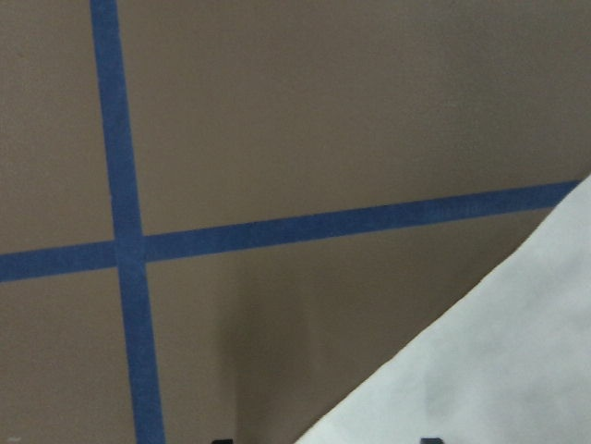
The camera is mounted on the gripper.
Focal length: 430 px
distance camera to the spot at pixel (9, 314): 14.9 cm
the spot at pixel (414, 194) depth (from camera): 17.2 cm
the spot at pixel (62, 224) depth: 15.4 cm
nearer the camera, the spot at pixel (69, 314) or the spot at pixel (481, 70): the spot at pixel (69, 314)
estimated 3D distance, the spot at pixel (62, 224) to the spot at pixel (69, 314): 3.2 cm
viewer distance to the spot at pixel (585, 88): 18.6 cm
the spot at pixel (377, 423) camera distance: 16.0 cm
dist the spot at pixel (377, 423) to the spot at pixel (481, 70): 14.8 cm
